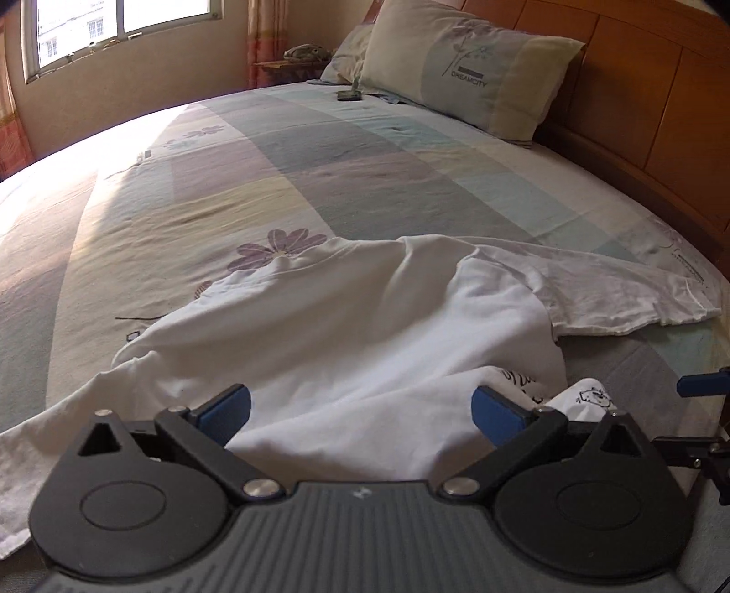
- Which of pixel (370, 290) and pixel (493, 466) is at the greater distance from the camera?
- Pixel (370, 290).
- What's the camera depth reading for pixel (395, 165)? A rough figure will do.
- About 36 centimeters.
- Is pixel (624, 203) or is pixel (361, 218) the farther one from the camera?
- Pixel (624, 203).
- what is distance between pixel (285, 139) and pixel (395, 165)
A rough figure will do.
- About 16 centimeters.
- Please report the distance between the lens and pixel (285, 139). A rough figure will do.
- About 41 centimeters.
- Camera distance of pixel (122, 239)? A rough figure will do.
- About 28 centimeters.
